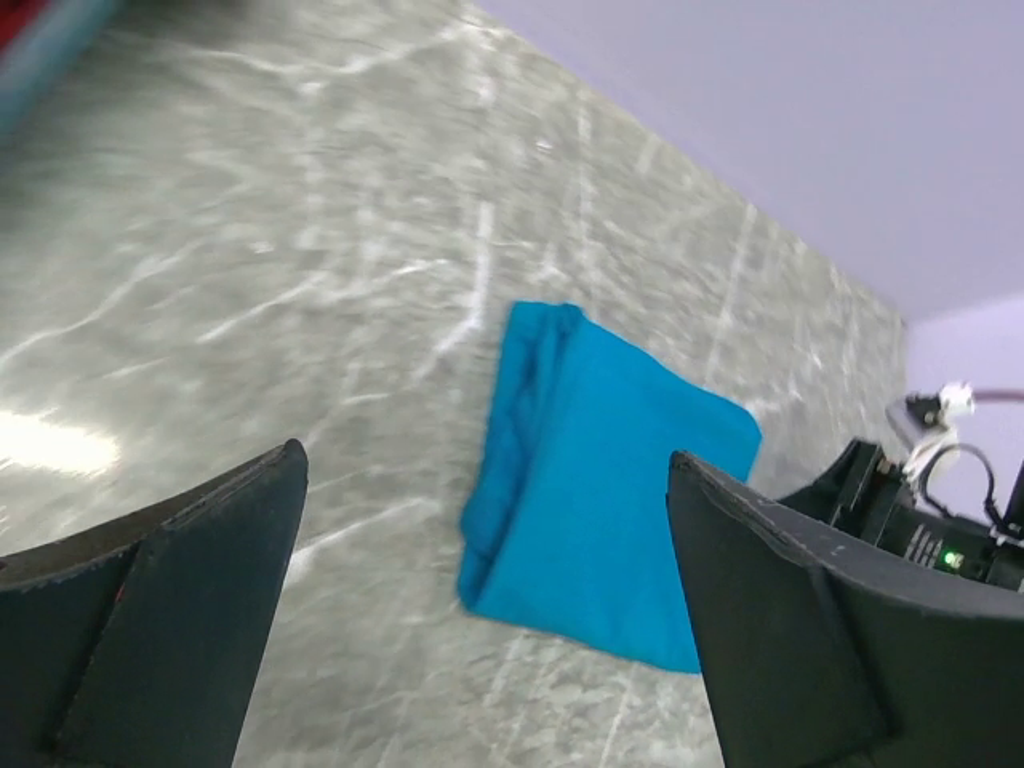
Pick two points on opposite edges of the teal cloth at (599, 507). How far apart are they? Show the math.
Physical size ≈ 20.8 cm
Opposite edges: (565, 635), (642, 351)
Size in the image = sqrt((642 - 565)^2 + (635 - 351)^2) = 294 px
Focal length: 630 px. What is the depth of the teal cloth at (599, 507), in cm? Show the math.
Distance = focal length * physical size / size in the image = 630 * 20.8 / 294 = 44.6 cm
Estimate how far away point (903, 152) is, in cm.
58.4
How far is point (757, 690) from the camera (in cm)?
9.5
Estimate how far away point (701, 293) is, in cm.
59.1
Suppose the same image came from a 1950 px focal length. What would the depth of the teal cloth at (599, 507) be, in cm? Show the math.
Distance = focal length * physical size / size in the image = 1950 * 20.8 / 294 = 138.0 cm
